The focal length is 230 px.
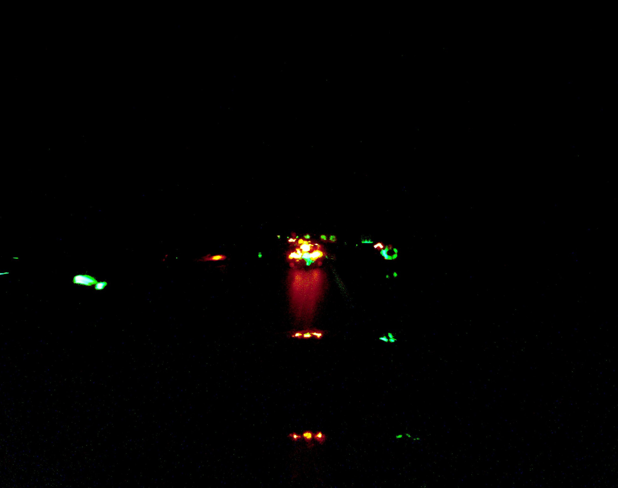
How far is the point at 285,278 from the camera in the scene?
10.4 m

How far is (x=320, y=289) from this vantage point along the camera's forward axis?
7.68m

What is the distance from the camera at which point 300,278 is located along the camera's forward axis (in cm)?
1043

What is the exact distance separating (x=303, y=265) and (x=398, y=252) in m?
8.26

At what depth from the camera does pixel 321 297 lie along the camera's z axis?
683 centimetres

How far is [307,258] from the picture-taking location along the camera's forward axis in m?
14.5

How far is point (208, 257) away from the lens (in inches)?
349

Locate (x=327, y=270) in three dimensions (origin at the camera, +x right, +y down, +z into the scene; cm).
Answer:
(78, 158, 1310)

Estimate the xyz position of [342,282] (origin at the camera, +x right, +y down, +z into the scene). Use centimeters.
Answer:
(111, 152, 883)

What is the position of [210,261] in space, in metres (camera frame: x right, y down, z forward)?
(-4.11, 0.75, 9.23)

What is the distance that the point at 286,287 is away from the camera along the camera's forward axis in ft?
27.5

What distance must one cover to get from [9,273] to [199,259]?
5178 millimetres

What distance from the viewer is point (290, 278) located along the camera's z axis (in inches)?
421

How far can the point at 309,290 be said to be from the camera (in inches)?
296

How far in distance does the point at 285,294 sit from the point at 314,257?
7506 millimetres
